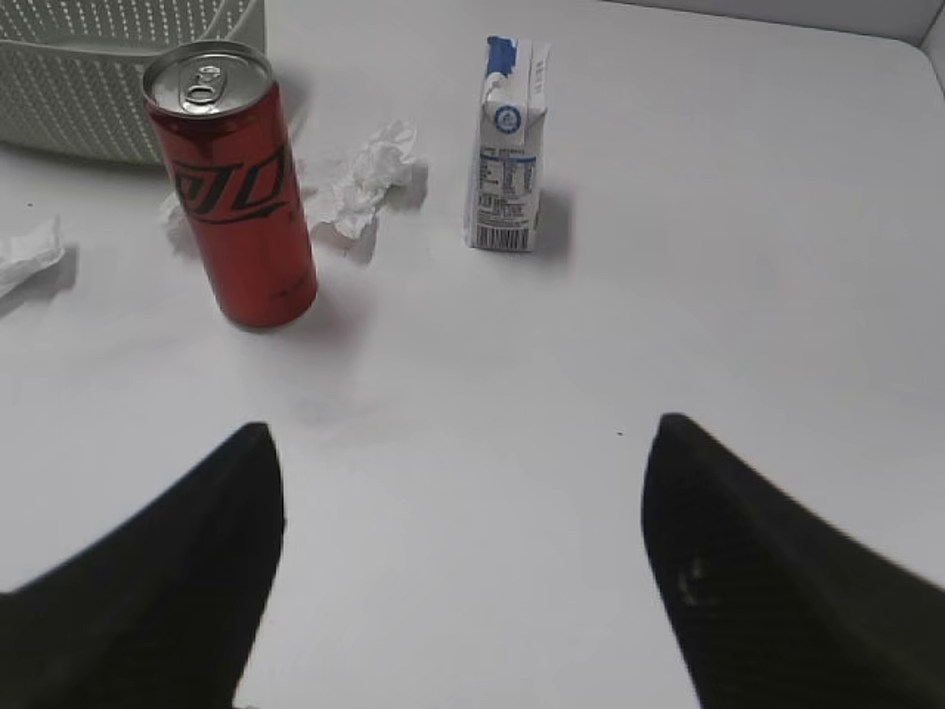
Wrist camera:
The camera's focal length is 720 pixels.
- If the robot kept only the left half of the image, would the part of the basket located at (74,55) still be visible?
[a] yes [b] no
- a
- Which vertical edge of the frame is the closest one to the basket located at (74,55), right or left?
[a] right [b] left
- b
